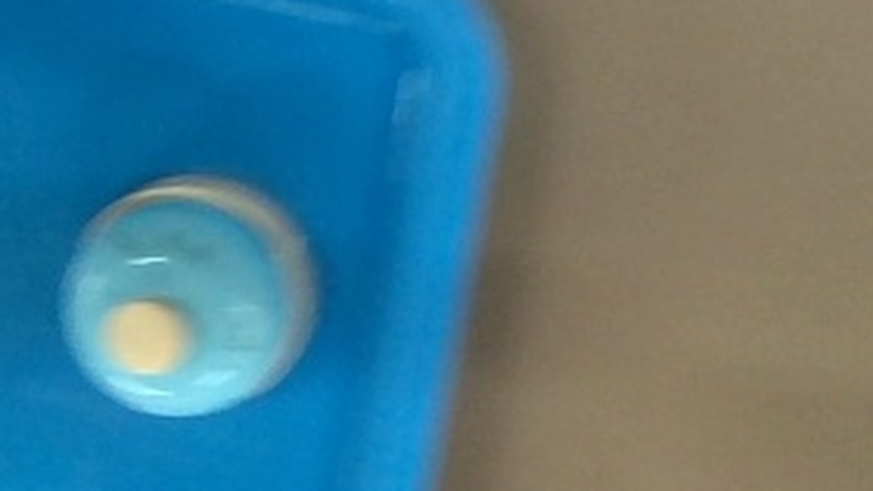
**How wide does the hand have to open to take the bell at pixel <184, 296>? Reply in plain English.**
About 6.6 cm.

